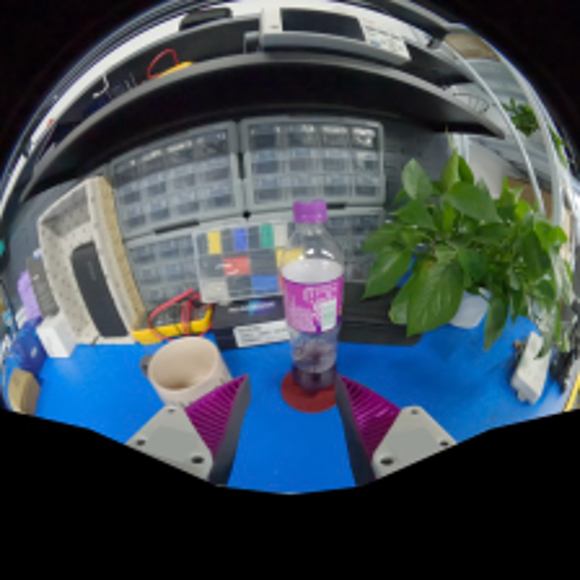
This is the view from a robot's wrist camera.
Has the spot at pixel 356,273 got more than 80 centimetres of space between it and the camera? Reply YES or NO. Answer: NO
What distance is the spot at pixel 345,203 from the camera at? In cm, please. Number only. Answer: 41.1
I'd like to know which is nearer the camera: the spot at pixel 247,138 or the spot at pixel 314,247. Answer: spot at pixel 314,247
What's the depth of the spot at pixel 356,324 in this frame? In cm, please. Number only. Answer: 33.3
what's the real distance the spot at pixel 345,203 to the spot at pixel 324,244
In cm, please. Number only. Answer: 27.0
Tell me how far into the scene the spot at pixel 324,244 sits, measured from the camera. In cm, please. Number only. Answer: 18.7
